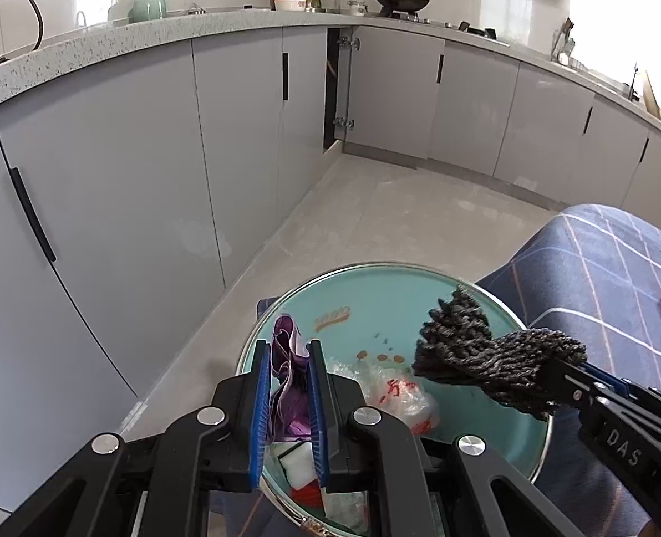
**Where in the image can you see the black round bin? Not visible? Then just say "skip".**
skip

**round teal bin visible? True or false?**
true

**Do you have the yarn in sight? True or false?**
true

